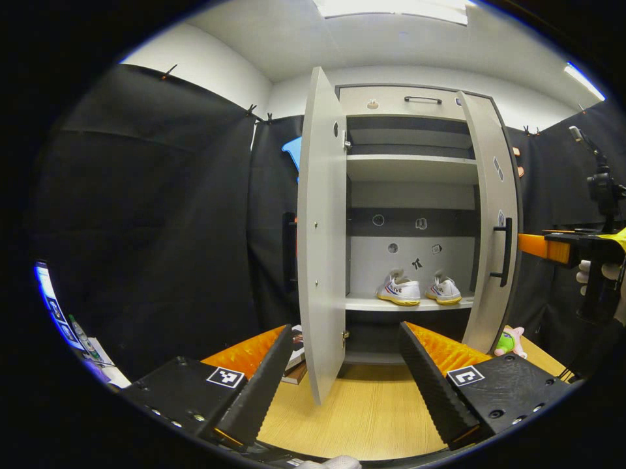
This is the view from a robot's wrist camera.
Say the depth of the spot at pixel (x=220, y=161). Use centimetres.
Roughly 83.7 cm.
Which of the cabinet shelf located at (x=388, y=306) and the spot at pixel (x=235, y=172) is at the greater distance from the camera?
Probably the spot at pixel (x=235, y=172).
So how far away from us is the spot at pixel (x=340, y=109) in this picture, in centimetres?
43.0 cm, roughly.
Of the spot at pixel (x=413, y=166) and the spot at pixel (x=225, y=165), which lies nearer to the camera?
It's the spot at pixel (x=413, y=166).
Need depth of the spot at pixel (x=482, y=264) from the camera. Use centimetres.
That's 24.8 cm.
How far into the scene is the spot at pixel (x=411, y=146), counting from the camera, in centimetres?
66.0 cm or so.
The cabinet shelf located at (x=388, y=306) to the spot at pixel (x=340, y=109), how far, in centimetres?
59.4 cm
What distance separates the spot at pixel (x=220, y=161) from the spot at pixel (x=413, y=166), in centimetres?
Around 80.0 cm.
